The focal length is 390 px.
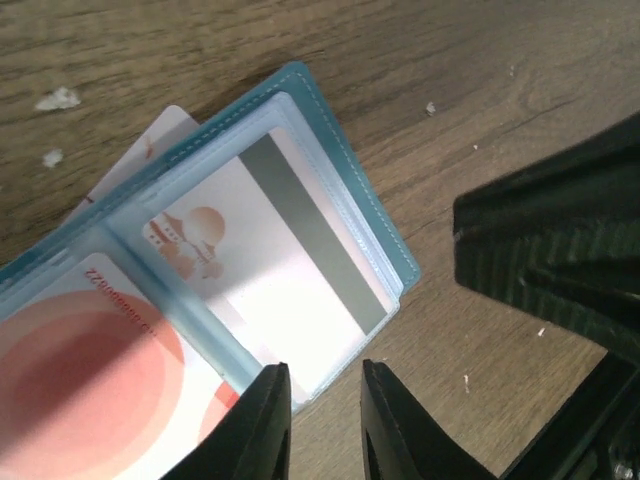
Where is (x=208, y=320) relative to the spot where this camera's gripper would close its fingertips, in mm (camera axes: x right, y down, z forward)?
(-36, -11, 25)

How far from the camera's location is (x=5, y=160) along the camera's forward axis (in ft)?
0.337

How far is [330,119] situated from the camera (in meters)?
0.146

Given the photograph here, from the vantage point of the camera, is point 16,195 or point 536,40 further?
point 536,40

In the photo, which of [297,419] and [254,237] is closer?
[254,237]

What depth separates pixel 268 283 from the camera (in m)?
0.132

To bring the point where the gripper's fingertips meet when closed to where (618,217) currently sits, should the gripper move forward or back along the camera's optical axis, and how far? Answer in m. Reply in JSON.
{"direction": "back", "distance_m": 0.023}

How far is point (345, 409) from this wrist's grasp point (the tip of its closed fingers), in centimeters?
8.6

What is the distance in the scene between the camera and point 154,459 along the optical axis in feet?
0.382

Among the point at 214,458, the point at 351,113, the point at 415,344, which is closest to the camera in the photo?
the point at 214,458

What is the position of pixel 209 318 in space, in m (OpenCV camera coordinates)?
(-0.035, 0.023, 0.120)

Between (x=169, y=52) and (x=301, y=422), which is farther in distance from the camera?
(x=301, y=422)

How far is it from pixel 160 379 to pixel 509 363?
0.656 feet

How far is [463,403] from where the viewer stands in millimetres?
214

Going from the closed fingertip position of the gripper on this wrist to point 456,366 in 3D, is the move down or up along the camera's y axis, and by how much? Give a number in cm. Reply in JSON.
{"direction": "down", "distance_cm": 3.1}

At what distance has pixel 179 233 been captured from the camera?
0.371 feet

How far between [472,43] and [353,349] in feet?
0.499

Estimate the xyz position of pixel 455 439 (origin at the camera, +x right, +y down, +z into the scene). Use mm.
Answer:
(73, 108, 215)

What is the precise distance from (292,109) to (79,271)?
0.260 feet

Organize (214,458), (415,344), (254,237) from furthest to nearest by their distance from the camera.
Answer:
(415,344), (254,237), (214,458)

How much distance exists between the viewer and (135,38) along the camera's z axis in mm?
115

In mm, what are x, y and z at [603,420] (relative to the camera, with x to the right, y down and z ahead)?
(217, 138, 301)

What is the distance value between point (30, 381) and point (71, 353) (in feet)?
0.036

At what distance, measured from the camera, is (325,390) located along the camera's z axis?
165mm

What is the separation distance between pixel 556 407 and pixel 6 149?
1.068 ft

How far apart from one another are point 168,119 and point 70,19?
35 millimetres

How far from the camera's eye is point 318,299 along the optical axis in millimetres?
143
